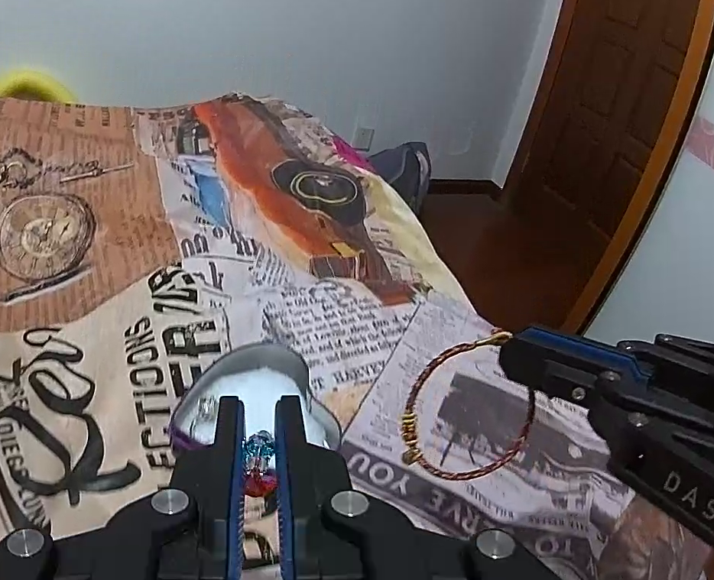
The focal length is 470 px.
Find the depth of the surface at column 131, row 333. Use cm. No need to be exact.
Close to 32 cm.
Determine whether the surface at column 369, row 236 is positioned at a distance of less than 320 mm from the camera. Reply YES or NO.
NO
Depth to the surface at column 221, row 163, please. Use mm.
Around 719 mm.
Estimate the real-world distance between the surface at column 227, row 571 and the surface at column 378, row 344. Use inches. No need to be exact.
They're about 13 in apart.
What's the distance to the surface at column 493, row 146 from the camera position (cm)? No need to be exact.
The camera is 220 cm from the surface at column 493, row 146.
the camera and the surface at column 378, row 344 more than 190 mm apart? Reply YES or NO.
YES
